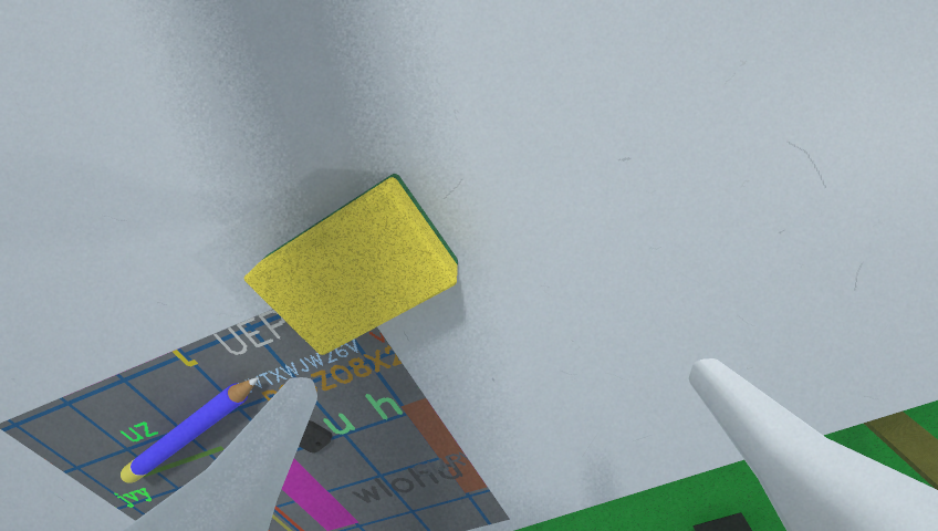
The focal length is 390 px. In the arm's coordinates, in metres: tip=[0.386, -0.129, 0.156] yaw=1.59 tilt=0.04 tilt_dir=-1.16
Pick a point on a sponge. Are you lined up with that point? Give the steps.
Sponge: pixel (356, 267)
Going straight down, the gripper lands at: (487, 227)
Gap right in the image ≈ -0.061 m
Gap up in the image ≈ -0.008 m
Image right, in the arm's axes = (cos(yaw), sin(yaw)) = (cos(1.59), sin(1.59)) = (-0.019, 1.000)
Image up, in the arm's axes = (-sin(yaw), cos(yaw)) = (-1.000, -0.019)
Move = gap right × image right + gap up × image up = -0.061 × (-0.019, 1.000) + (-0.008) × (-1.000, -0.019) = (0.009, -0.061) m
New position = tip + move = (0.386, -0.129) + (0.009, -0.061) = (0.395, -0.190) m
Distance to move = √(0.009² + (-0.061)²) = 0.062 m
Lined up (within 0.02 m)? 0.062 ≥ 0.02, so no
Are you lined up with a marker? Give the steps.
Marker: pixel (188, 430)
Going straight down, the gripper lands at: (487, 227)
Gap right in the image ≈ -0.190 m
Gap up in the image ≈ -0.126 m
Image right, in the arm's axes = (cos(yaw), sin(yaw)) = (cos(1.59), sin(1.59)) = (-0.019, 1.000)
Image up, in the arm's axes = (-sin(yaw), cos(yaw)) = (-1.000, -0.019)
Move = gap right × image right + gap up × image up = -0.190 × (-0.019, 1.000) + (-0.126) × (-1.000, -0.019) = (0.130, -0.188) m
New position = tip + move = (0.386, -0.129) + (0.130, -0.188) = (0.516, -0.317) m
Distance to move = √(0.130² + (-0.188)²) = 0.229 m
Lined up (within 0.02 m)? 0.229 ≥ 0.02, so no
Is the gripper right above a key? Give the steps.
Key: pixel (314, 437)
Going straight down, the gripper lands at: (487, 227)
Gap right in the image ≈ -0.118 m
Gap up in the image ≈ -0.147 m
Image right, in the arm's axes = (cos(yaw), sin(yaw)) = (cos(1.59), sin(1.59)) = (-0.019, 1.000)
Image up, in the arm's axes = (-sin(yaw), cos(yaw)) = (-1.000, -0.019)
Move = gap right × image right + gap up × image up = -0.118 × (-0.019, 1.000) + (-0.147) × (-1.000, -0.019) = (0.149, -0.115) m
New position = tip + move = (0.386, -0.129) + (0.149, -0.115) = (0.535, -0.244) m
Distance to move = √(0.149² + (-0.115)²) = 0.188 m
Lined up (within 0.02 m)? 0.188 ≥ 0.02, so no
